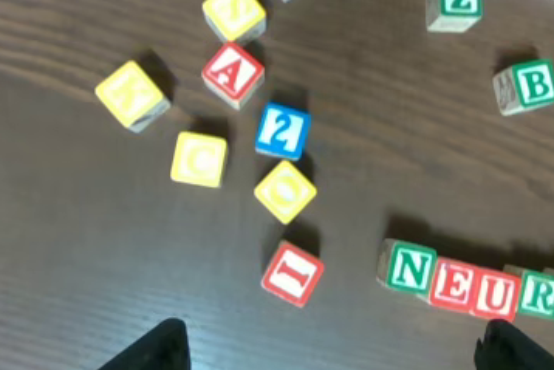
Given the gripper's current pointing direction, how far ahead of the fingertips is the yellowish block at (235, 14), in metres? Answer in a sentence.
Measured along the approach axis, the fingertips are short of the yellowish block at (235, 14) by 0.259 m.
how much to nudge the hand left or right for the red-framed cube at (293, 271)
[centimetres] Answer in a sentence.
The left/right displacement of the red-framed cube at (293, 271) relative to the tool tip is 2.3 cm left.
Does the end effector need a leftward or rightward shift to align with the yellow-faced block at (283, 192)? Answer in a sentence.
The lateral correction needed for the yellow-faced block at (283, 192) is to the left.
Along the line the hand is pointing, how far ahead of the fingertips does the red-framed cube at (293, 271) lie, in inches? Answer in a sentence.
For the fingertips to be even with the red-framed cube at (293, 271), the arm must advance 7.2 in.
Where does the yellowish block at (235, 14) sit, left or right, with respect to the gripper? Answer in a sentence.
In this image, the yellowish block at (235, 14) sits on the gripper's left.
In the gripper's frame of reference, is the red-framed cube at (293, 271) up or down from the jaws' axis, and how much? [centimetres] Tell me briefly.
Move the gripper 12.2 cm down.
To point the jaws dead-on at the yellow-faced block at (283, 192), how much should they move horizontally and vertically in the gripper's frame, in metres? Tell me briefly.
Move 0.029 m left and 0.079 m down.
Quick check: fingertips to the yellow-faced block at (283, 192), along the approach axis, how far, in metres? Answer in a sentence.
To be level with the yellow-faced block at (283, 192), the gripper must still advance 0.207 m.
